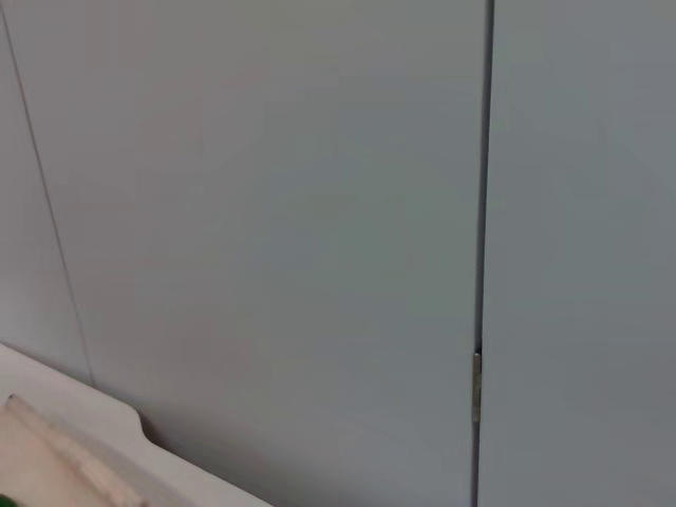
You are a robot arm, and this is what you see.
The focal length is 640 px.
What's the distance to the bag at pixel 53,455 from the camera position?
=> 50.3 centimetres.
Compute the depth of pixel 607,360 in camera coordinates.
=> 29.7 centimetres.
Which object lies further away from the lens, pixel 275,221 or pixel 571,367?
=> Pixel 275,221.
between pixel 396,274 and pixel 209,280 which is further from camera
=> Pixel 209,280.
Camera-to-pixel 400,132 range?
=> 32.1 centimetres.
